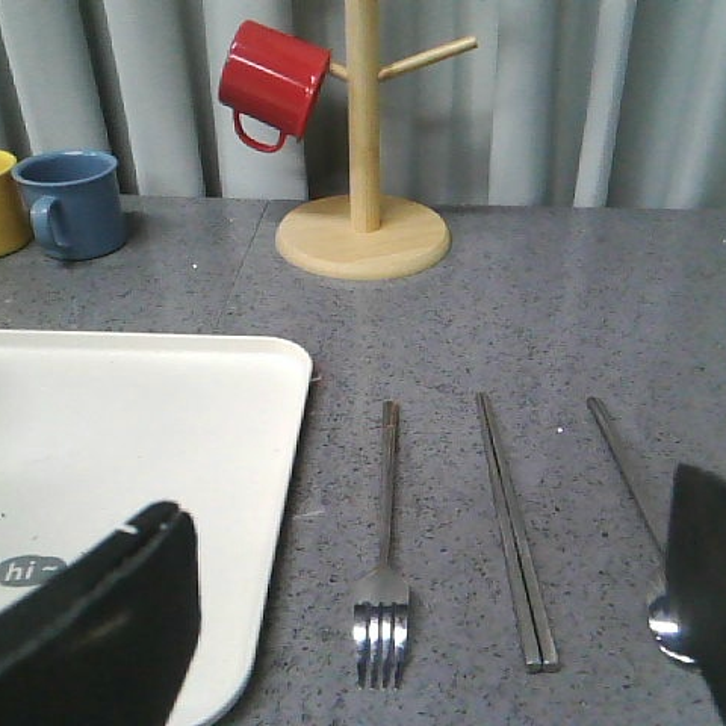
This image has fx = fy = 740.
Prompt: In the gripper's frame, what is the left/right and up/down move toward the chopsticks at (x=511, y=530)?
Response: 4.0 centimeters to the right / 14.7 centimeters down

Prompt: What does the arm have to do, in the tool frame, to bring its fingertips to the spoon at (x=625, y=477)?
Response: 10.6 centimeters to the right / 14.1 centimeters down / 26.2 centimeters forward

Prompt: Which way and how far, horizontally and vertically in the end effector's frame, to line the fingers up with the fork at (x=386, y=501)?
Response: 2.4 centimeters to the left / 14.0 centimeters down

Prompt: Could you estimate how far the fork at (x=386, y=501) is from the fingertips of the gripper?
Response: 27.5 centimeters

